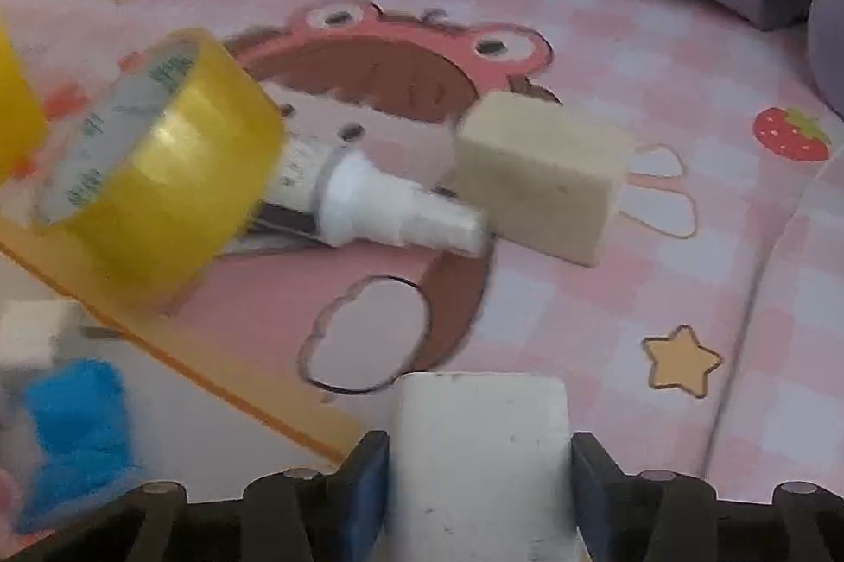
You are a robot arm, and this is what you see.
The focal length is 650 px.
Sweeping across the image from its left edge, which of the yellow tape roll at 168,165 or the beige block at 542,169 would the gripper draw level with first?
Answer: the yellow tape roll
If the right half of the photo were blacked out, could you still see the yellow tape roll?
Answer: yes
